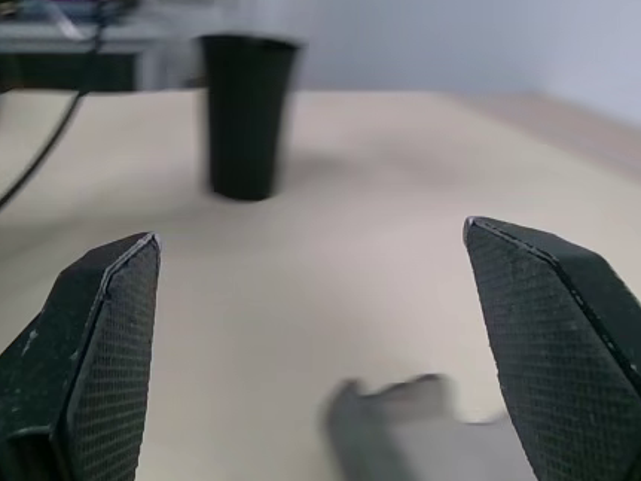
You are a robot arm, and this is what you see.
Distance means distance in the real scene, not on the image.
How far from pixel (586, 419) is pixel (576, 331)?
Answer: about 0.01 metres
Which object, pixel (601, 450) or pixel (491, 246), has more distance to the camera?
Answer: pixel (491, 246)
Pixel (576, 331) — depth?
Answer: about 0.07 metres
